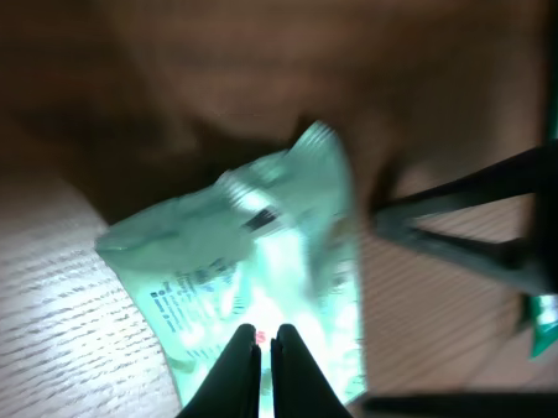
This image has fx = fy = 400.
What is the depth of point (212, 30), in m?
0.12
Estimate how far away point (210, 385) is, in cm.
6.5
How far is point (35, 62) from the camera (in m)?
0.10
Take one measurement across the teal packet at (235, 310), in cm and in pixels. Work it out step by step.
True size ≈ 7.4 cm
Opposite edges: (162, 348), (358, 249)
Apparent size = √((358 - 162)² + (348 - 249)²) = 220 px
